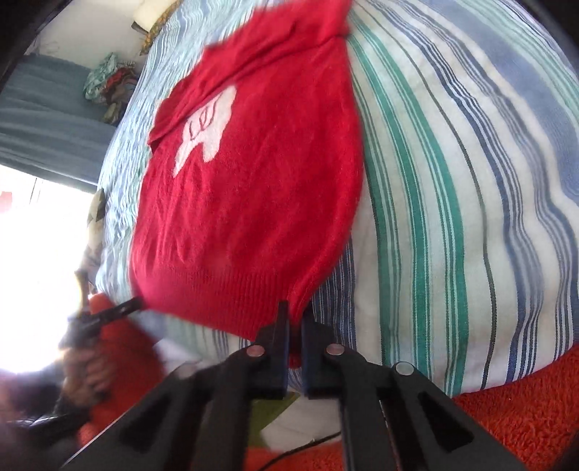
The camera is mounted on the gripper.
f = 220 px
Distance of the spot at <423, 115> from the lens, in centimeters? roughly 8.9 centimeters
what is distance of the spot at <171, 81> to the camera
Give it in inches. roughly 14.2 inches
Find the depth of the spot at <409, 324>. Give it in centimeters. roughly 9.8 centimeters
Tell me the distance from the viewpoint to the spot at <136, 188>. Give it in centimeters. roughly 30.1 centimeters
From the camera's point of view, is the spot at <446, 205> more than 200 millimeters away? nope
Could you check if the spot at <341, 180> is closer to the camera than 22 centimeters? yep
